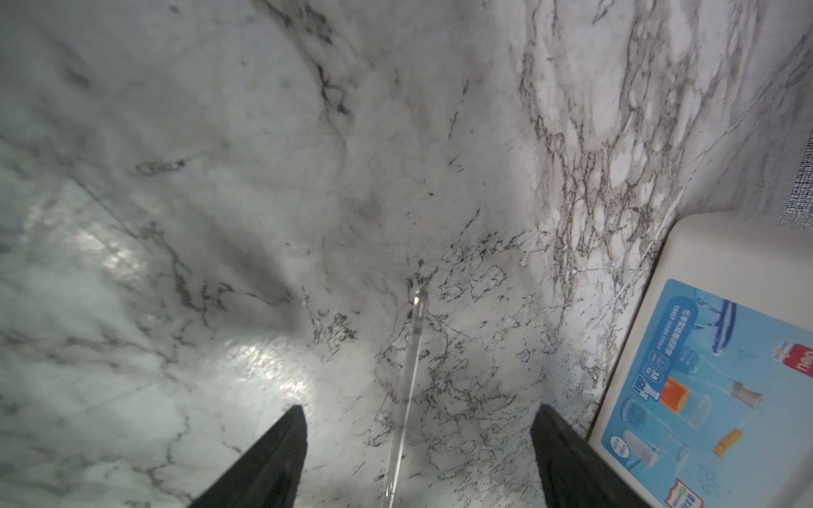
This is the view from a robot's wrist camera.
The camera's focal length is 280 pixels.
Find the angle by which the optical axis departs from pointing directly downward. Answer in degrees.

33

